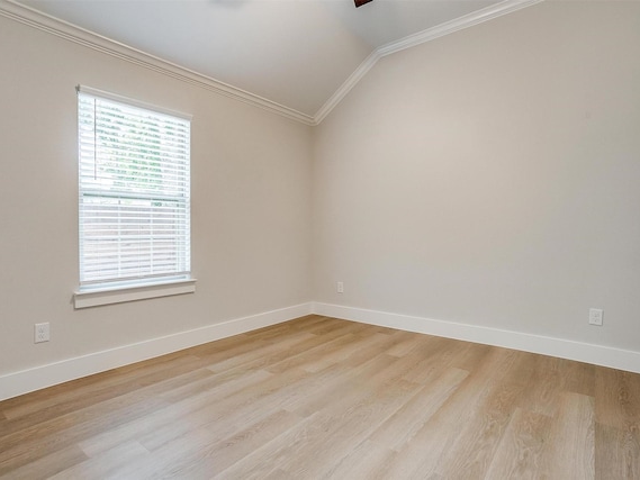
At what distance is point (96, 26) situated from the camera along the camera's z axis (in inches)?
94.9

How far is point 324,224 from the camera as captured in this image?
4372 mm

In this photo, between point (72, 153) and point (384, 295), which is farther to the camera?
point (384, 295)

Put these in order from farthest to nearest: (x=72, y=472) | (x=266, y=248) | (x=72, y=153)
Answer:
(x=266, y=248) > (x=72, y=153) > (x=72, y=472)

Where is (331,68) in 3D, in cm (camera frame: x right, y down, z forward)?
(12, -180, 375)

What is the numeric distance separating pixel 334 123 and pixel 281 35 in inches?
51.4

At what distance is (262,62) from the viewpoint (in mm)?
3273

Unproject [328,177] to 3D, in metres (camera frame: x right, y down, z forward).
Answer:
(0.11, -0.76, 4.31)

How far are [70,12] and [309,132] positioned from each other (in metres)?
2.59

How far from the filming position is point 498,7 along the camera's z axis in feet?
10.1

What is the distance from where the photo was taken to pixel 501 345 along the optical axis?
3.18 meters

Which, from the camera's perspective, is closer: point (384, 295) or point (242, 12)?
point (242, 12)

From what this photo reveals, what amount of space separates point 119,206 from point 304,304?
2.38 m

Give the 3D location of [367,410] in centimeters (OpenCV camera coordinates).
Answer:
(27, 98, 205)

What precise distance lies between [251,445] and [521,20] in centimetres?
373

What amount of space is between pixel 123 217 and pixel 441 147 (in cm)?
286

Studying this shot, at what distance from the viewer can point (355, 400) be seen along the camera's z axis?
2.17m

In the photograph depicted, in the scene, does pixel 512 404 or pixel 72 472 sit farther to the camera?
pixel 512 404

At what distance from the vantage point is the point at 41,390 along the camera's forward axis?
2263 mm

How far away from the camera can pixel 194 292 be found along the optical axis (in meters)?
3.18

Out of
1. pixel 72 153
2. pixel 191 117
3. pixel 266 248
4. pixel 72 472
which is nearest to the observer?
pixel 72 472

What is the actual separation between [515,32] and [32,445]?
4.31 m

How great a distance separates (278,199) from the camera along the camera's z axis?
399 cm
